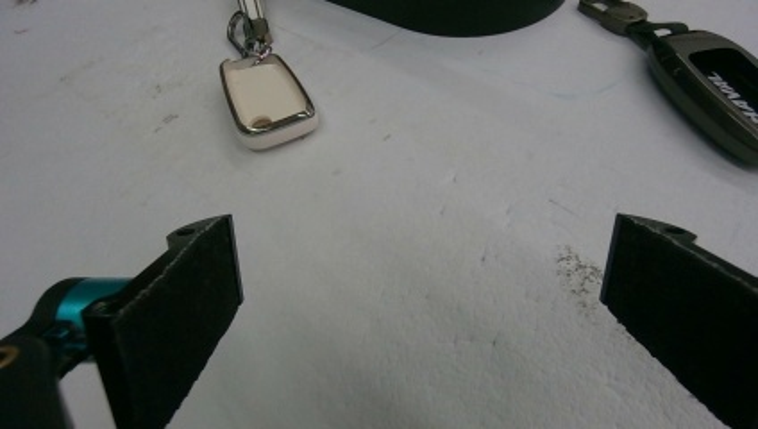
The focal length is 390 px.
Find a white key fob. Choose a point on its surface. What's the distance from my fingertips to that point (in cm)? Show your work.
Where the fingertips would meet: at (409, 236), depth ≈ 11.2 cm
White key fob: at (272, 108), depth ≈ 20.5 cm
Ahead = object depth − fingertip depth = 20.5 − 11.2 = 9.3 cm
Right of the fingertips ≈ -6.5 cm
Down from the fingertips ≈ -6.2 cm
Total distance = √(ahead² + right² + down²) = √(9.3² + (-6.5)² + (-6.2)²) = 12.9 cm
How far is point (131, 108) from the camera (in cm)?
22.3
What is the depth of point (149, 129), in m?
0.212
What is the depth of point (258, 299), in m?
0.155
